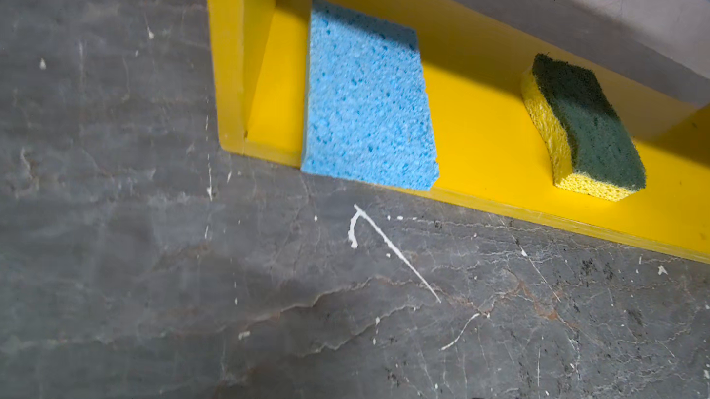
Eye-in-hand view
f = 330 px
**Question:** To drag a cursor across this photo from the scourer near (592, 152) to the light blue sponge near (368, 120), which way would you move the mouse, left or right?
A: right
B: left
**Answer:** B

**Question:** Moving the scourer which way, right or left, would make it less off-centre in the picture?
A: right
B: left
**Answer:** B

